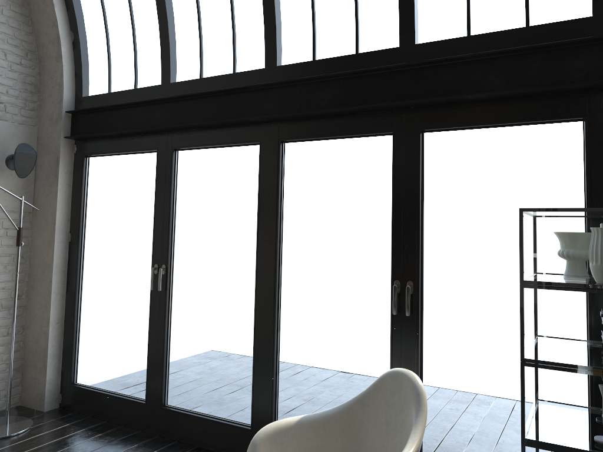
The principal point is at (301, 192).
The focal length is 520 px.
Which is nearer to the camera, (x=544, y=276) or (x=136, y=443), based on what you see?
(x=544, y=276)

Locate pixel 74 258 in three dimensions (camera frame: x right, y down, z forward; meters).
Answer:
(-2.03, 0.59, 4.65)

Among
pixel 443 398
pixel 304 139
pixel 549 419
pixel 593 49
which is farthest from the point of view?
pixel 443 398

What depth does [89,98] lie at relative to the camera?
15.4 feet

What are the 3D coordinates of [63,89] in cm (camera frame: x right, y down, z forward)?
(-215, -93, 470)

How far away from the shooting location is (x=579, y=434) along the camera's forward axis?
6.50ft

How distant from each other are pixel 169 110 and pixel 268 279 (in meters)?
1.60

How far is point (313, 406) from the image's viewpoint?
481cm

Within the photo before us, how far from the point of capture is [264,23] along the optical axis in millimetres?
3789

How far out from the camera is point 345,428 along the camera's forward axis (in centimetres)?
258

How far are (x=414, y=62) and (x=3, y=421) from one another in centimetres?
420

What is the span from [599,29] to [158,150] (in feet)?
10.4

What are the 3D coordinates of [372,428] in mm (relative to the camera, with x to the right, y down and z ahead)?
(344, 1143, 2523)

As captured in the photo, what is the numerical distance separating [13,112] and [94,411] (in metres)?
2.70

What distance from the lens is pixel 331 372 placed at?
19.7 feet

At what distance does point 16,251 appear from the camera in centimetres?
427

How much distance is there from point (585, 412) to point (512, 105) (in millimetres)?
1607

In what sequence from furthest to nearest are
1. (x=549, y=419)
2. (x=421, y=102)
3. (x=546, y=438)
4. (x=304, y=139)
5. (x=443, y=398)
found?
(x=443, y=398) → (x=304, y=139) → (x=421, y=102) → (x=549, y=419) → (x=546, y=438)

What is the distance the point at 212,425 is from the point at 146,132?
7.68 ft

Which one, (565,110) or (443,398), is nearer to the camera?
(565,110)

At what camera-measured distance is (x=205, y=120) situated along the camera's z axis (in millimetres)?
3991

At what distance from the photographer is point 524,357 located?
1.96m

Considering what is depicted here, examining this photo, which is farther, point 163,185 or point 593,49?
point 163,185
